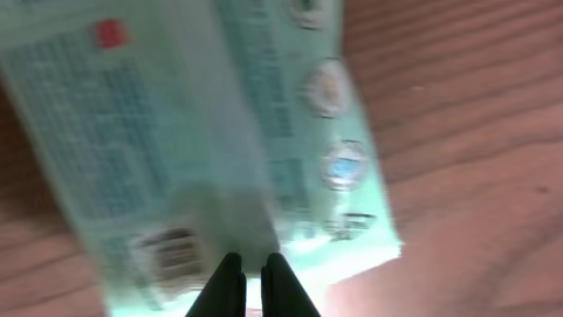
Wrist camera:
The camera is separated from the surface at 551,76 by 12 cm.
The camera is separated from the surface at 150,178 by 10 cm.
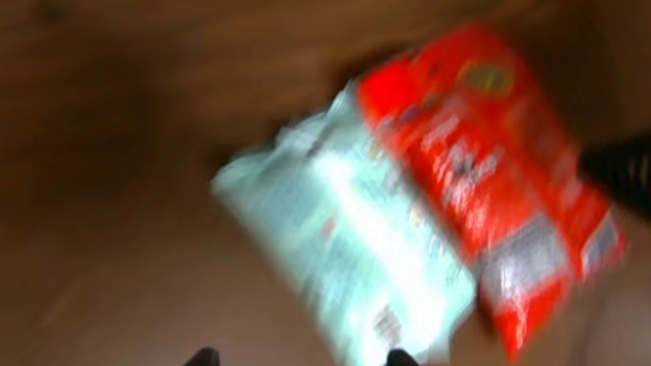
The camera is separated from the surface at 286,335 by 22 cm.
The camera is separated from the surface at 357,126 by 23 cm.
